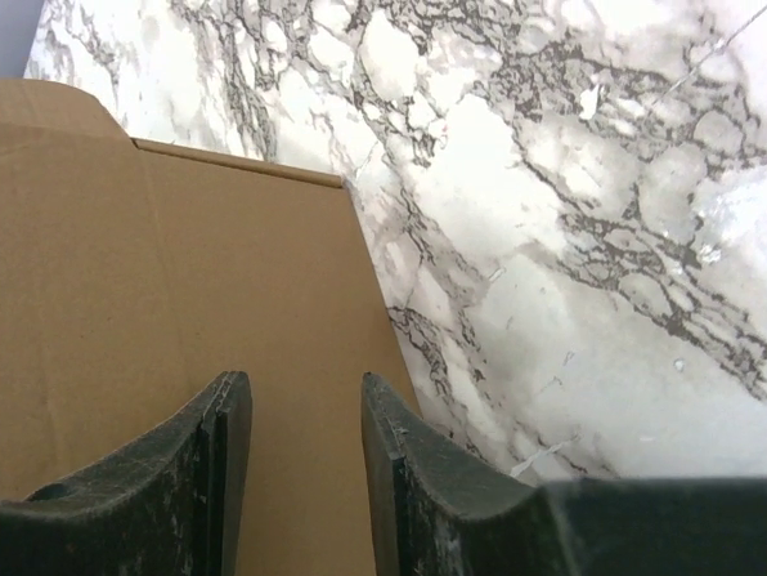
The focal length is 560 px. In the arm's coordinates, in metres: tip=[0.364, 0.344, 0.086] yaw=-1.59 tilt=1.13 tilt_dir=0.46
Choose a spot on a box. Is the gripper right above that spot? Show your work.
Box: at (162, 263)
Going straight down, the gripper lands at: (446, 373)
Error right in the image ~ -0.038 m
Error up in the image ~ 0.034 m
Image right, in the arm's axes = (cos(yaw), sin(yaw)) = (cos(-1.59), sin(-1.59)) = (-0.019, -1.000)
Image up, in the arm's axes = (-sin(yaw), cos(yaw)) = (1.000, -0.019)
Move = error right * image right + error up * image up = -0.038 * (-0.019, -1.000) + 0.034 * (1.000, -0.019) = (0.035, 0.037) m
New position = tip + move = (0.364, 0.344) + (0.035, 0.037) = (0.399, 0.381) m
Distance to move = sqrt(0.035**2 + 0.037**2) = 0.051 m
Lined up (within 0.02 m)? 0.051 >= 0.02, so no
